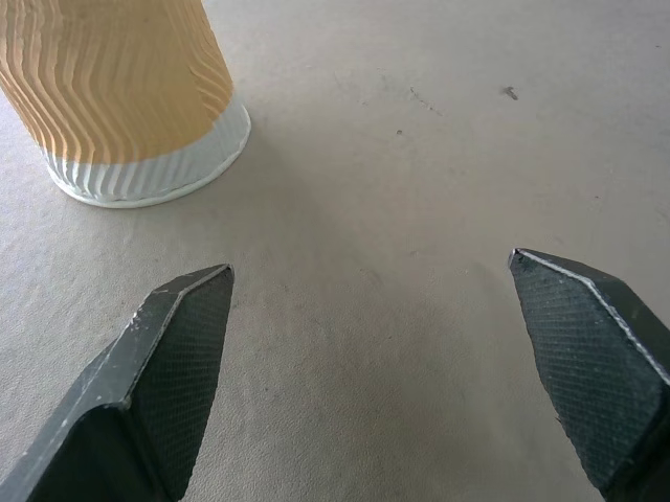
nearer to lens (pixel [237, 247] / pixel [635, 41]): pixel [237, 247]
3D distance between pixel [144, 229] and pixel [343, 299] (millimetres): 72
pixel [491, 17] z-depth (millimetres): 210
sensor-to-pixel [144, 229] distance (millimetres): 138
camera-to-pixel [350, 251] distance (millimetres): 130
pixel [343, 299] distance from viewpoint (millimetres): 120
pixel [156, 258] camera range (millimetres): 131
pixel [491, 17] to pixel [635, 41] straight line (millimetres): 69
